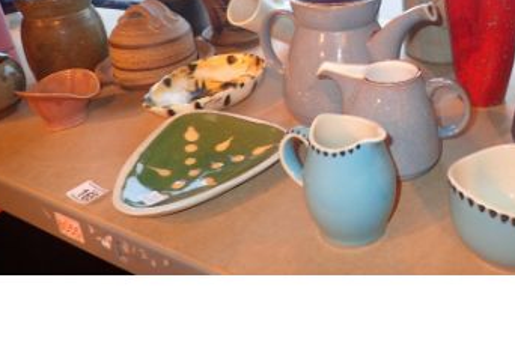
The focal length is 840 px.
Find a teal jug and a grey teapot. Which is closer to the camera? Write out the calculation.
Teal jug: pixel (344, 176), depth ≈ 67.0 cm
Grey teapot: pixel (335, 38), depth ≈ 81.3 cm
Comparison: 67.0 < 81.3
Answer: teal jug
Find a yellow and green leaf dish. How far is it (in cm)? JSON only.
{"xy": [195, 161], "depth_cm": 82.2}
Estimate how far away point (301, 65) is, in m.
0.834
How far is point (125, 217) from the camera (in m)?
0.755
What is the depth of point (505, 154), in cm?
71.9
